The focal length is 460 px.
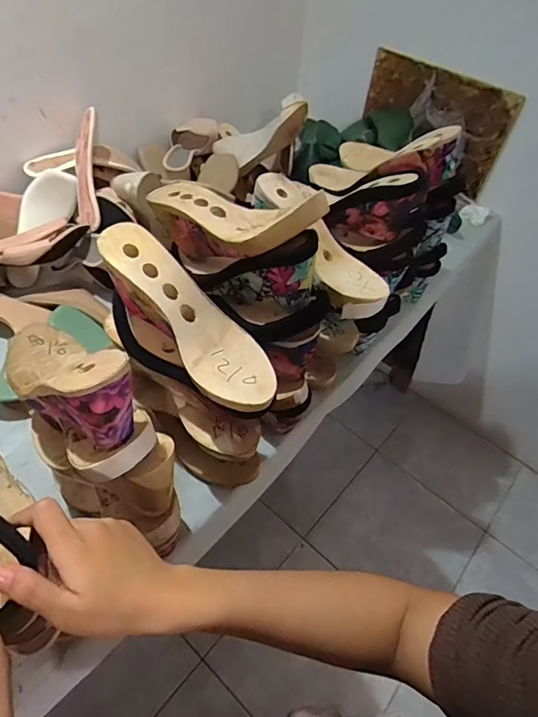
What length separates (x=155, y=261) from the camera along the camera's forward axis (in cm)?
48.6

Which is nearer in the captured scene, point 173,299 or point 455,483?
point 173,299

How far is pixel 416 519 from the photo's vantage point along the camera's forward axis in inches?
52.83

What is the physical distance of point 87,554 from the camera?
312 mm

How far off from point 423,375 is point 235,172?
825 millimetres

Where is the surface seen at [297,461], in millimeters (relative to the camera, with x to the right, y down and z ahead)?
(93, 342, 1510)

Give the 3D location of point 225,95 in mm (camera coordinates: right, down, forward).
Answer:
(-109, -655, 1137)

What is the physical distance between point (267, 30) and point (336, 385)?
1.040 meters

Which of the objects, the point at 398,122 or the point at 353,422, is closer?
the point at 398,122

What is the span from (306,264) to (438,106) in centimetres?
84.3

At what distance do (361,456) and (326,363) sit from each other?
2.621ft

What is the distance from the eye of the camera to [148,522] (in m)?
0.484

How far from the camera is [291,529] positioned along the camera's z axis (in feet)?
4.304

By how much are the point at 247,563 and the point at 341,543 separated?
26.9cm

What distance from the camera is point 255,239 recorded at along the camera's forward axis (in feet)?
1.575

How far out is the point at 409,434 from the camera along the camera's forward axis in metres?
1.535

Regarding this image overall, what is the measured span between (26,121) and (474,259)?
39.08 inches

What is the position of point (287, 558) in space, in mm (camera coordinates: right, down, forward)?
(53, 559, 1276)

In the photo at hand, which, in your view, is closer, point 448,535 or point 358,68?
point 358,68

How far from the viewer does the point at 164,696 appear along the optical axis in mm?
1043

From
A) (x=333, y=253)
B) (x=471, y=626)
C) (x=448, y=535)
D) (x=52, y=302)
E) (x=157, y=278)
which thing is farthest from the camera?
(x=448, y=535)

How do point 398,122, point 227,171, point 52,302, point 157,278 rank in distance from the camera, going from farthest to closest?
1. point 398,122
2. point 227,171
3. point 52,302
4. point 157,278

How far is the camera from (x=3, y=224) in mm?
840
